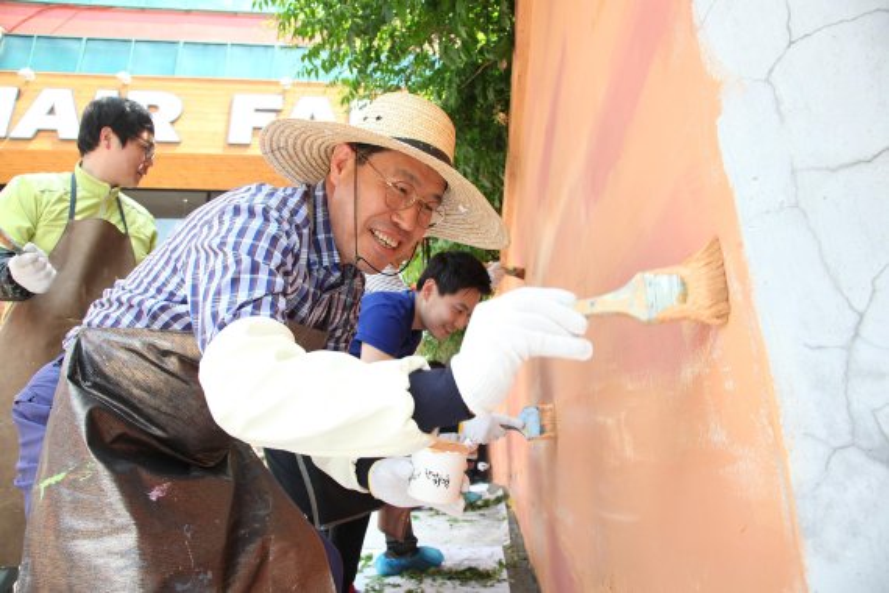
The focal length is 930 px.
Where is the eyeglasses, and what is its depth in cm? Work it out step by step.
Pixel: (409, 198)
Opposite edges: (364, 161), (439, 222)
Size in the image = √((439 - 364)² + (222 - 161)²) = 97 px
Physical size ≈ 16.0 cm
Distance = focal length × physical size / size in the image = 930 × 16.0 / 97 = 153.4 cm
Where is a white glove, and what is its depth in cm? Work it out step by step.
Pixel: (515, 342)
Opposite edges: (457, 383), (574, 300)
Size in the image = √((574 - 457)² + (383 - 300)²) = 143 px
Physical size ≈ 17.2 cm
Distance = focal length × physical size / size in the image = 930 × 17.2 / 143 = 111.9 cm
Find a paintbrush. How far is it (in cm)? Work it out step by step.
Pixel: (671, 292)
Opposite edges: (577, 309), (726, 281)
Size in the image = √((726 - 577)² + (309 - 281)²) = 152 px
Physical size ≈ 15.7 cm
Distance = focal length × physical size / size in the image = 930 × 15.7 / 152 = 96.1 cm
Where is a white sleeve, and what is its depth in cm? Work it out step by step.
Pixel: (308, 395)
Opposite edges: (200, 365), (431, 437)
Size in the image = √((431 - 200)² + (437 - 365)²) = 242 px
Physical size ≈ 28.9 cm
Distance = focal length × physical size / size in the image = 930 × 28.9 / 242 = 111.1 cm
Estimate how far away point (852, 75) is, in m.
0.876
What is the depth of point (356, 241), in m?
1.521
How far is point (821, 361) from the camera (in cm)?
84.0
